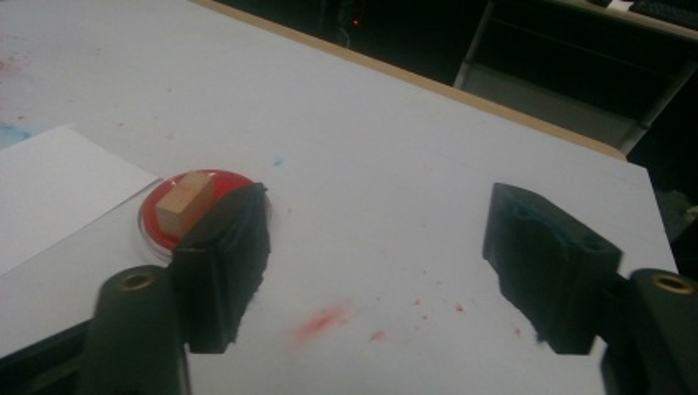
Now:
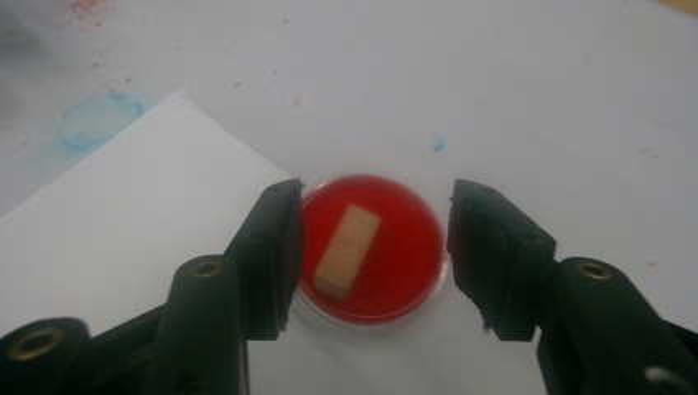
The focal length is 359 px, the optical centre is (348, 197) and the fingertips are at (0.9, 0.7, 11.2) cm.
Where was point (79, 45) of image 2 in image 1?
out of view
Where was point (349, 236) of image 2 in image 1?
[187, 184]
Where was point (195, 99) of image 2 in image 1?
[80, 131]
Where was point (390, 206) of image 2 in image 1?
[229, 181]
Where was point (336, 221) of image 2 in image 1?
[179, 179]
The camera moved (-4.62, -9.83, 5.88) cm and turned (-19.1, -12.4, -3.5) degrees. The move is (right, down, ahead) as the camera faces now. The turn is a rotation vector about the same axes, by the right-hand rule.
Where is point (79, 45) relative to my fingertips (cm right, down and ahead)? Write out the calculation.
Match in image 1: out of view, so can't triangulate
Depth ~ 25.1 cm
Right of the camera ~ -19.0 cm
Down from the camera ~ -10.7 cm
Offset = (right, down, depth) - fingertips = (-19.0, -10.7, 25.1) - (0.9, 0.7, 11.2) = (-19.9, -11.4, 13.9) cm
If I closed now, would that point be between the fingertips? no
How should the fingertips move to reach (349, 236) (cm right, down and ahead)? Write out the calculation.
Match in image 1: (187, 184)
Lens distortion: small
Corrected for the turn = (187, 184) rotated by (19.1, 12.4, 3.5) degrees = (271, 55)
Shift in y = 55 - 236 = -181 px
Pixels from centre = 55 - 197 = -142 px
Depth = (focal length * move down - pixels from centre * move ahead) / shift = (359 * (-9.83) - (-142) * 5.88) / (-181) = (-3528.97 - (-834.96)) / (-181) = -2694.01 / (-181) = 14.9 cm
Right of the camera = (x - centre x) * depth / focal length = (349 - 348) * 14.9 / 359 = 0.0 cm
Down from the camera = (y - centre y) * depth / focal length = (236 - 197) * 14.9 / 359 = 1.6 cm
Offset = (right, down, depth) - fingertips = (0.0, 1.6, 14.9) - (0.9, 0.7, 11.2) = (-0.9, 0.9, 3.7) cm
If I closed now, would that point be between the fingertips? no
